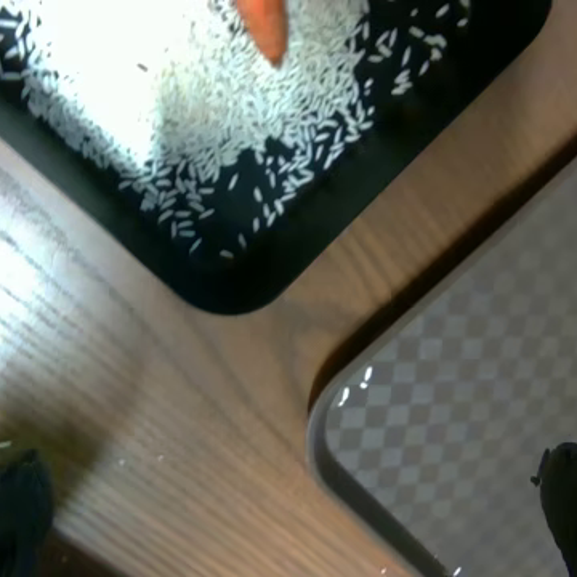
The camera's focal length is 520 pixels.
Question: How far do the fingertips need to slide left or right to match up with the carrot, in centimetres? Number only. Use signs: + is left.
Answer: +1.1

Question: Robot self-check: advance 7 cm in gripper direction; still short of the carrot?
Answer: Yes.

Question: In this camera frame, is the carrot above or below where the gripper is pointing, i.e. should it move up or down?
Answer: up

